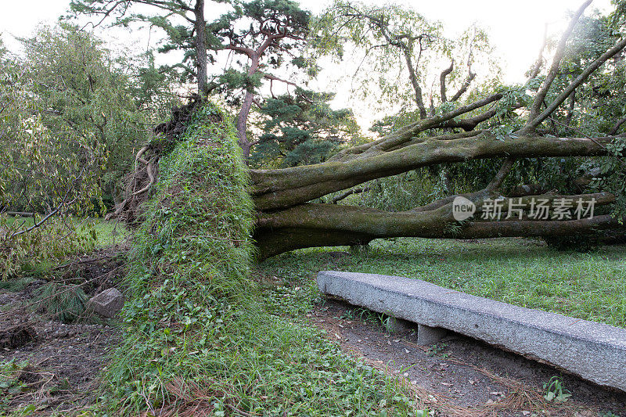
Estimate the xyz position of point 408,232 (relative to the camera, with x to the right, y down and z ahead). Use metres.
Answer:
(1.54, 0.39, 6.01)

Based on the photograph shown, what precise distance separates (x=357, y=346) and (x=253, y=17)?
15164mm

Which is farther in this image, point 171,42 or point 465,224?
point 171,42

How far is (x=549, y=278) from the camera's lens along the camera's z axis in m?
4.25

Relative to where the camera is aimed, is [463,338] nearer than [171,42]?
Yes

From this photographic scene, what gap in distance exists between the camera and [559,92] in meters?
6.91

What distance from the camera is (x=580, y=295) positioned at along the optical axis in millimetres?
3572

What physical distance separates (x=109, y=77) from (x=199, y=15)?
437 centimetres

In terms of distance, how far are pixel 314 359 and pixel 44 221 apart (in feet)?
10.6

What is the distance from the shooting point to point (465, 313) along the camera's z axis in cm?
286

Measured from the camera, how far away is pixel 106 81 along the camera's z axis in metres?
13.8

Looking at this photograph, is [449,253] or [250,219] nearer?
[250,219]

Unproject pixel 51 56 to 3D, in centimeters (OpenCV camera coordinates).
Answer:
(-992, -575, 1416)

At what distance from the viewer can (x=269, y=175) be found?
5.62m

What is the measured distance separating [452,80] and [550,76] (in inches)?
110

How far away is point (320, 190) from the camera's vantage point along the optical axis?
5.81 m

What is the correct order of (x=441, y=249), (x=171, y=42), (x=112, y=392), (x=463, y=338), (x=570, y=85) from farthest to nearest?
(x=171, y=42) > (x=441, y=249) > (x=570, y=85) > (x=463, y=338) > (x=112, y=392)

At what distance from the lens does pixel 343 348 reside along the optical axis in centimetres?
303

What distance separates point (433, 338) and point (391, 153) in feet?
11.5

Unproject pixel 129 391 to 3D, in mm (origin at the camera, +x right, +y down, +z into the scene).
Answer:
(-950, 948, 1936)

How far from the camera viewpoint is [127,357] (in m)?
2.21

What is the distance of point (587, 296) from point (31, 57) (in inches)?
705

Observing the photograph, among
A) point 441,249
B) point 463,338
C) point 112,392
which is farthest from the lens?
point 441,249
